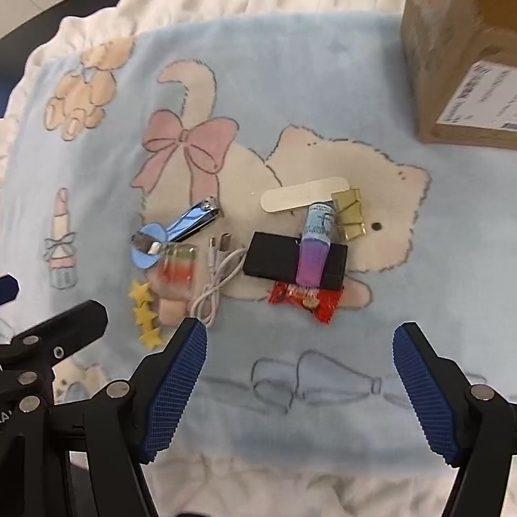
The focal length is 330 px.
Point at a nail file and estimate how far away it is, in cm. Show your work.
Pixel: (305, 193)
Edges: (260, 204), (349, 185)
Apparent size = √((349 - 260)² + (204 - 185)²) = 91 px
True size ≈ 6.5 cm
Distance = focal length × true size / apparent size = 330 × 6.5 / 91 = 23.6 cm
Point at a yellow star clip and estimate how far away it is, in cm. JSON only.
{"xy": [147, 313], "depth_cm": 23.7}
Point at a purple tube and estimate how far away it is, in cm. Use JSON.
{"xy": [315, 249], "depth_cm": 20.4}
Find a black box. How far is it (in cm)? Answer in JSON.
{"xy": [275, 260], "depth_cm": 22.7}
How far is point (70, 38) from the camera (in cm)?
29.4
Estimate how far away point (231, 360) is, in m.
0.229
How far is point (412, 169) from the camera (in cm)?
22.9
